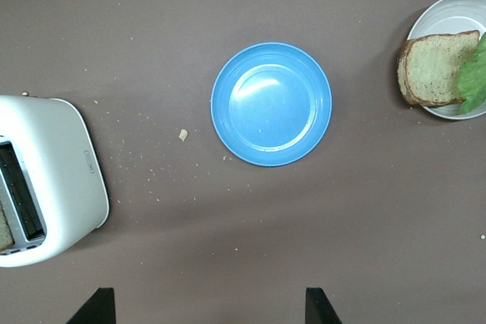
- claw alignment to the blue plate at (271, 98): Right 7.5 centimetres, up 15.2 centimetres.
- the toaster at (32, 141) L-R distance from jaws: Left 24.0 centimetres.
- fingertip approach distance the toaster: 24.4 centimetres.
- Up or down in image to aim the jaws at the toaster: Up.
